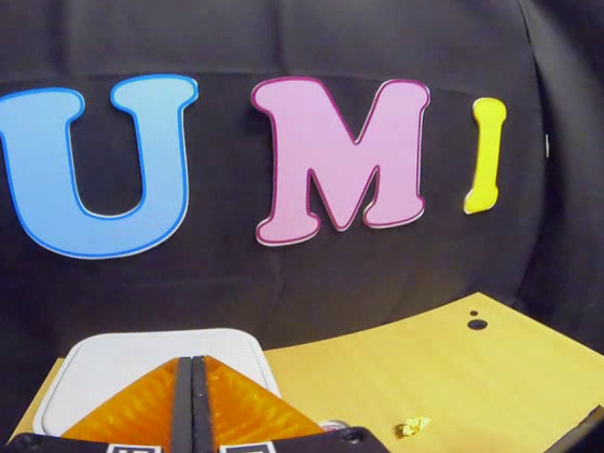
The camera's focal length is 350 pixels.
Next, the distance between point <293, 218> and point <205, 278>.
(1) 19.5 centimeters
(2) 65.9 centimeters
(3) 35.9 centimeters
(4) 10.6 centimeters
1
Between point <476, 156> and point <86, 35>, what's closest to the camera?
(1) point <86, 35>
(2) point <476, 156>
1
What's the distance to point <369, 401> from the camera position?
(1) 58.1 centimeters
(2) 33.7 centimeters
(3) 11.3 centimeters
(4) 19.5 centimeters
1
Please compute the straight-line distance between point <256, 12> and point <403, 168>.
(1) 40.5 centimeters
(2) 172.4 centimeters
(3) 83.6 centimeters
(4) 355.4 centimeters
1
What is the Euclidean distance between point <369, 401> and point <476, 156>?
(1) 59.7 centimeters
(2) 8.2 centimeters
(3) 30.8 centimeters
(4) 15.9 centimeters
1
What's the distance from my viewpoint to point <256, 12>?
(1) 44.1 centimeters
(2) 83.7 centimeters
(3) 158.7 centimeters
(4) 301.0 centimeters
1
